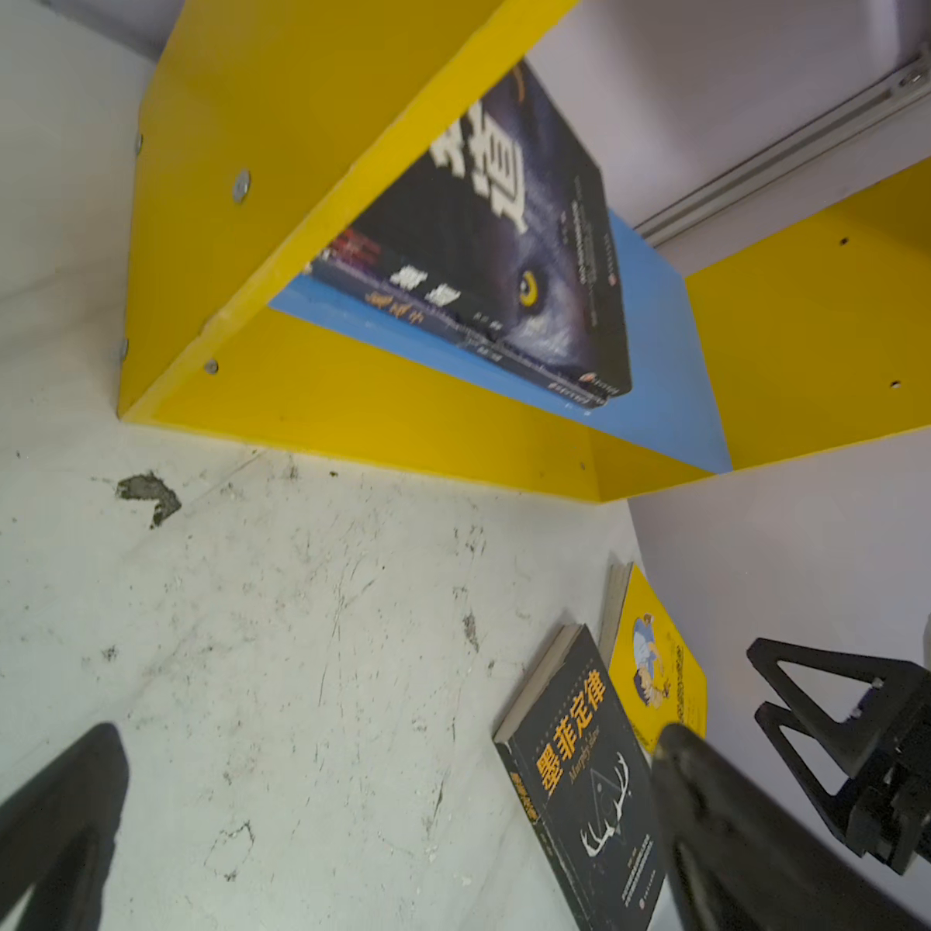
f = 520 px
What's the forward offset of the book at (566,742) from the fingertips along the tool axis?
22.2 centimeters.
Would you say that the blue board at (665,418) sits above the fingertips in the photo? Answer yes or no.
Yes.
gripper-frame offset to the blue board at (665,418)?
Right by 22.3 centimeters, down by 7.5 centimeters and forward by 32.6 centimeters.
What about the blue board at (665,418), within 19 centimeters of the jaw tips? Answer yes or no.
No.
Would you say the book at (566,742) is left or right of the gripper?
Right.
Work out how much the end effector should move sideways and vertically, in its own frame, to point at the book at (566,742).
Right by 14.4 centimeters and down by 29.8 centimeters.
